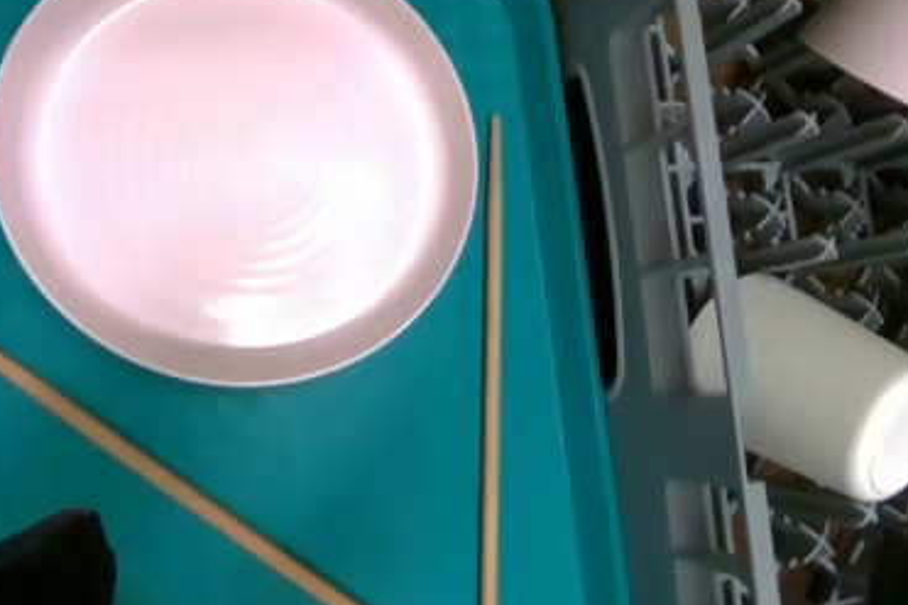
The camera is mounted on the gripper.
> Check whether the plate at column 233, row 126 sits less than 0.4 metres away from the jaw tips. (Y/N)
Y.
